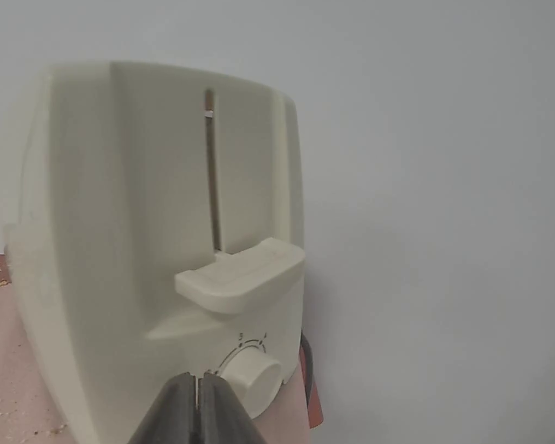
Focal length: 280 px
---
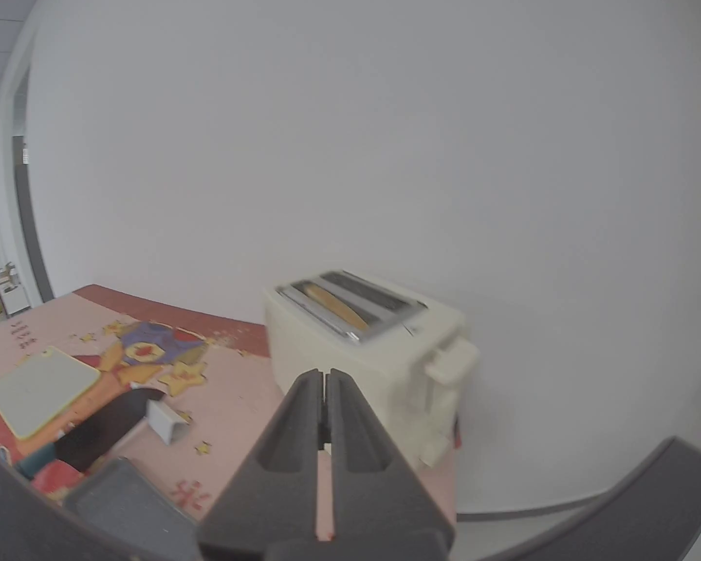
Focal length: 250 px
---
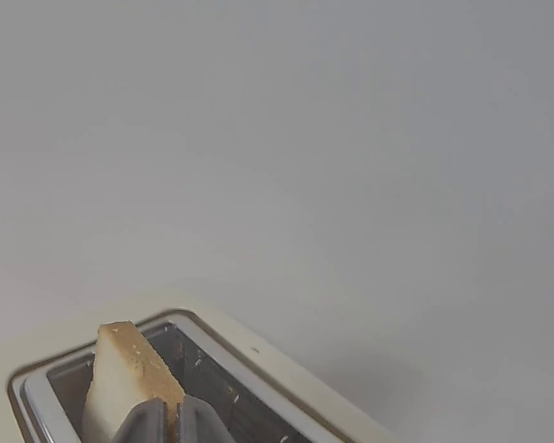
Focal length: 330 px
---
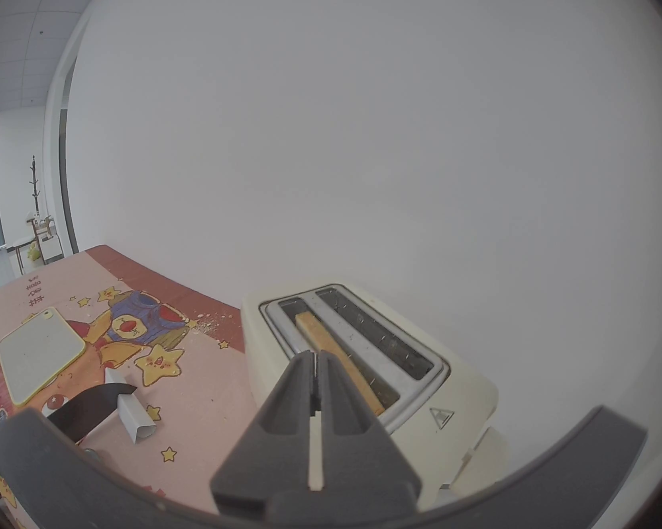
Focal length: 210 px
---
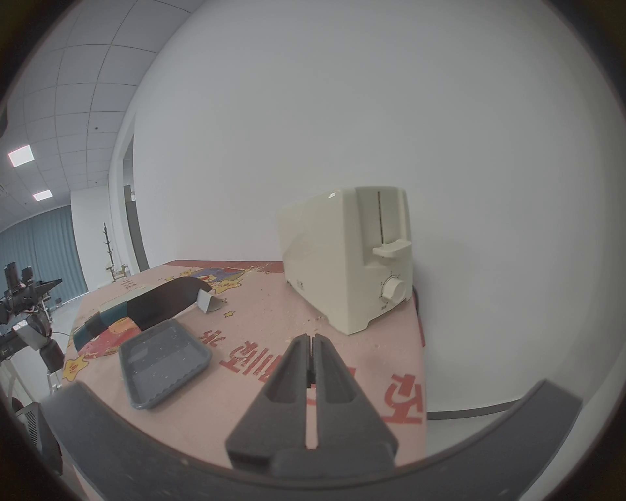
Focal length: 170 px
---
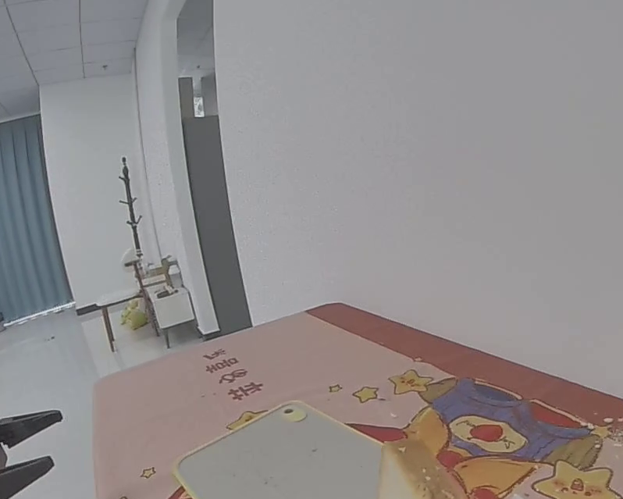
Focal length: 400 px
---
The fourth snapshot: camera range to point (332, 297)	21.4 centimeters
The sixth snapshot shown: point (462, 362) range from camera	59.3 centimeters
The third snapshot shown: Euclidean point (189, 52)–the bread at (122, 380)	18.0 centimeters
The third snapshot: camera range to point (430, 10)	17.9 centimeters
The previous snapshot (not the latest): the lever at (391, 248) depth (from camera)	17.2 centimeters
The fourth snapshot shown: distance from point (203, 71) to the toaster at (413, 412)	54.4 centimeters
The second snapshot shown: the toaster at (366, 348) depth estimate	18.9 centimeters
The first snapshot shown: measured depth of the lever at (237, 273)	9.0 centimeters
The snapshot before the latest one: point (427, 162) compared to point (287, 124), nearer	Point (427, 162)
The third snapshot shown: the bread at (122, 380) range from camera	9.0 centimeters
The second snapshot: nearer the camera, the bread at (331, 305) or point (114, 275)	The bread at (331, 305)
